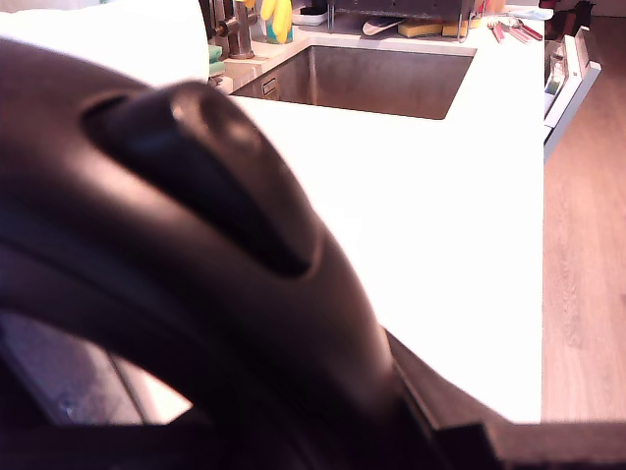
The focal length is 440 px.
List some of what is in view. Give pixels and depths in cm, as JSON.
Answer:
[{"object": "sink", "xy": [376, 84], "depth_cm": 114.4}]

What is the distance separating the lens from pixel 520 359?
0.302 meters

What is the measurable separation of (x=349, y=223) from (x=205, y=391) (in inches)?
15.18

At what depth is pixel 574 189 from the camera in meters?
2.142

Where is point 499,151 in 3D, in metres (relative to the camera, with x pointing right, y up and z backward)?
(0.238, 0.106, -0.566)

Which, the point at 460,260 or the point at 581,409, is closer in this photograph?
the point at 460,260

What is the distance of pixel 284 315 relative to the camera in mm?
65

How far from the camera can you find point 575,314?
1.487 metres

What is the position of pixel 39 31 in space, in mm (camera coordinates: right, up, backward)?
(-247, 184, -413)

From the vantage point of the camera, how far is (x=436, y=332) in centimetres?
32.5

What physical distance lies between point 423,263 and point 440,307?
0.055 meters

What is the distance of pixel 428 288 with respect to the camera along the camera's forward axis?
0.364 meters

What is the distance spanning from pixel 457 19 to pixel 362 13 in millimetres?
242

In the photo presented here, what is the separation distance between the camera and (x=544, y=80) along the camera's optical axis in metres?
1.144

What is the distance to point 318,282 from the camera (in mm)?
69

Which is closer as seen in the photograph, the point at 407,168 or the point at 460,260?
the point at 460,260

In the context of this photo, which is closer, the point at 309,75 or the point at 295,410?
the point at 295,410

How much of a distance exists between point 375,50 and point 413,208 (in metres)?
0.769
